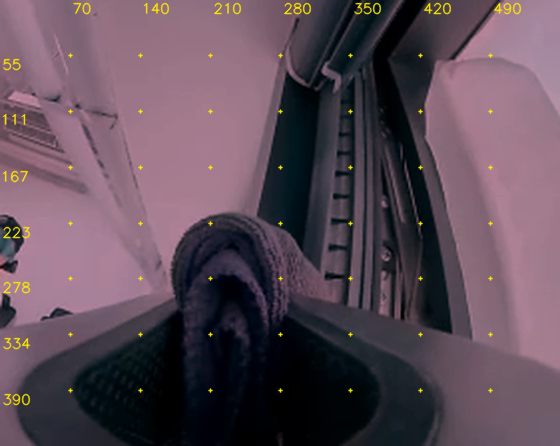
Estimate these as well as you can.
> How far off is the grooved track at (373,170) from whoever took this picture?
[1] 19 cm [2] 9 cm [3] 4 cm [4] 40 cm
1
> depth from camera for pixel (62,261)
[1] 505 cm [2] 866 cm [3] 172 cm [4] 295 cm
4
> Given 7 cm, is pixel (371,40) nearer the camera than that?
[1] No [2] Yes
1
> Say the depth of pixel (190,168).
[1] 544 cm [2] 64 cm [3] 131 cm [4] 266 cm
2
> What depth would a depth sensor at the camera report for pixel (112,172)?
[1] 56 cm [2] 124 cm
2
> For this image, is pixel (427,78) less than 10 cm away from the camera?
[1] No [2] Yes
1
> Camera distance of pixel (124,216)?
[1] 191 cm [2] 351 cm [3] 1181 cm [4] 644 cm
1
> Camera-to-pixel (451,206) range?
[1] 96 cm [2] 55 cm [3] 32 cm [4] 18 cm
4
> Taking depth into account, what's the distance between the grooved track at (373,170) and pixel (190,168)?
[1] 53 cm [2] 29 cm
1
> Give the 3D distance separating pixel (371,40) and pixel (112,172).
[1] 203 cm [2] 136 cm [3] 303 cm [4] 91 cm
2
